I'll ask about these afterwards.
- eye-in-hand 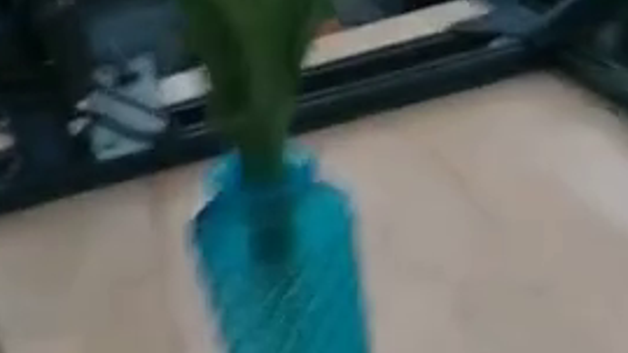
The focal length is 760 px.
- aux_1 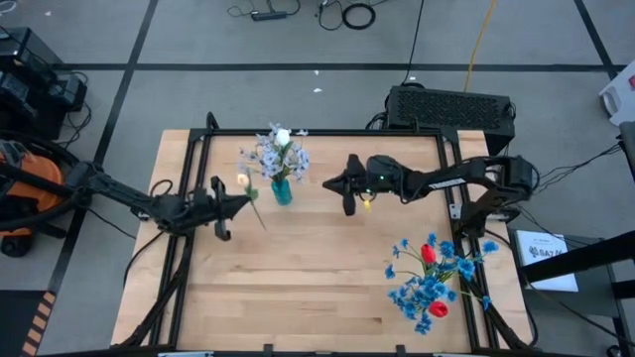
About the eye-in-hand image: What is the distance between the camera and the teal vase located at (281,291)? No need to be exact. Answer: 0.23 meters
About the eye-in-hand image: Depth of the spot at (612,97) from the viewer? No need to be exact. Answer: 0.52 meters
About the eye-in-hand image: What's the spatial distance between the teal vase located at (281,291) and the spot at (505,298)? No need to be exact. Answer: 0.17 meters
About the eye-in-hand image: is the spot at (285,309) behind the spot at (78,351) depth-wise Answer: nope
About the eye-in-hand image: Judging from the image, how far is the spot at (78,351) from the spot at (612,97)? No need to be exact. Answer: 0.37 meters
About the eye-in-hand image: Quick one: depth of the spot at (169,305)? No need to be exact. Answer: 0.40 meters
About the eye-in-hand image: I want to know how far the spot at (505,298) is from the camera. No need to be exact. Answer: 0.37 meters
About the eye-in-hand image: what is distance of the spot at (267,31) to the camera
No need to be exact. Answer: 0.18 meters
